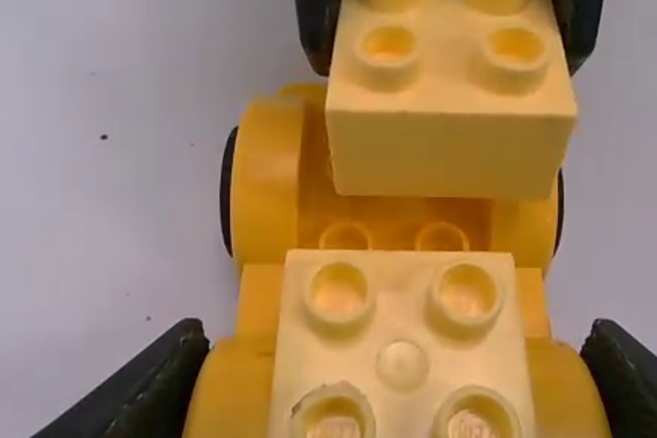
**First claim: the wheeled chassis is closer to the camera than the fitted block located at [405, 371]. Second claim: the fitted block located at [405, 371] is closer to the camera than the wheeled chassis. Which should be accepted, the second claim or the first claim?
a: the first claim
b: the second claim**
b

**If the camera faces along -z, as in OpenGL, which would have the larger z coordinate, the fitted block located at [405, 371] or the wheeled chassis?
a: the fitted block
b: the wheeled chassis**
a

